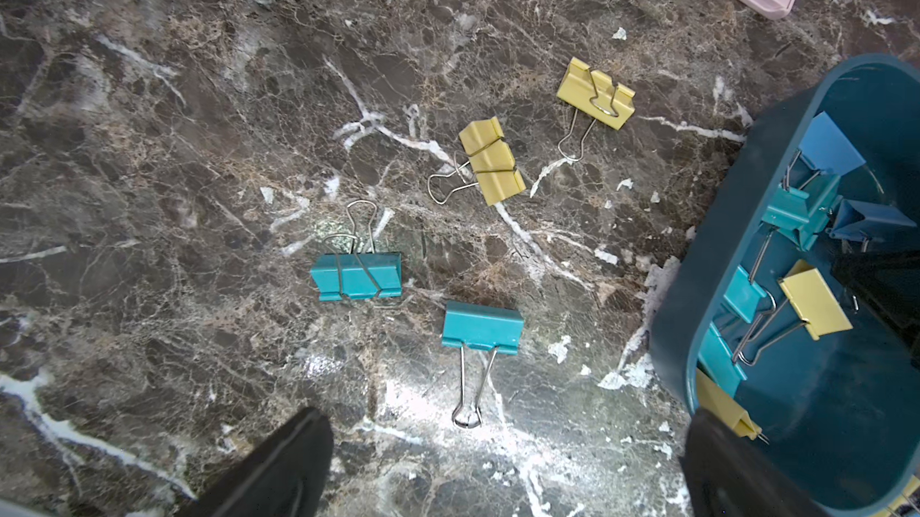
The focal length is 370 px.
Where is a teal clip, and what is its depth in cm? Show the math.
Location: (481, 327)
Opposite edges: (467, 428), (486, 306)
Size in the image = sqrt((486 - 467)**2 + (428 - 306)**2) = 123 px
True size ~ 8.2 cm
Distance = focal length * true size / size in the image = 370 * 8.2 / 123 = 24.7 cm
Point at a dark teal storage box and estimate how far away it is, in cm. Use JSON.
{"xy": [837, 396], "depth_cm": 26.1}
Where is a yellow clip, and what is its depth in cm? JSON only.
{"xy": [804, 286], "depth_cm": 26.2}
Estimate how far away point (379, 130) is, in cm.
24.3
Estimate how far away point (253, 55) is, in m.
0.234
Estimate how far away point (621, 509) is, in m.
0.263
